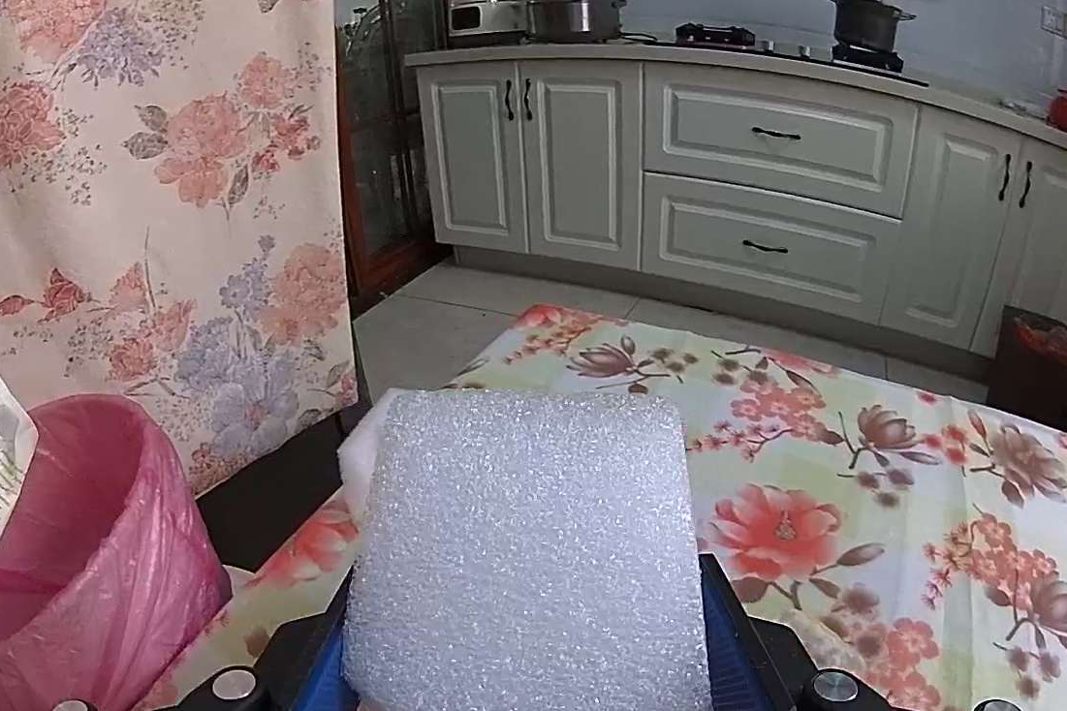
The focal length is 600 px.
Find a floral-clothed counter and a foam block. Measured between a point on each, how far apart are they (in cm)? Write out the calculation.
Floral-clothed counter: pixel (969, 558), depth: about 27.8 cm
Foam block: pixel (528, 558), depth: about 9.7 cm
Gap across the image: about 26.3 cm
Depth gap = 27.8 - 9.7 = 18.1 cm
Total distance = sqrt(gap across the image^2 + depth gap^2) = sqrt(26.3^2 + 18.1^2) = 31.9 cm
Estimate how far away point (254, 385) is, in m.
0.618
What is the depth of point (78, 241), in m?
0.377
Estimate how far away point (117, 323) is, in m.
0.435
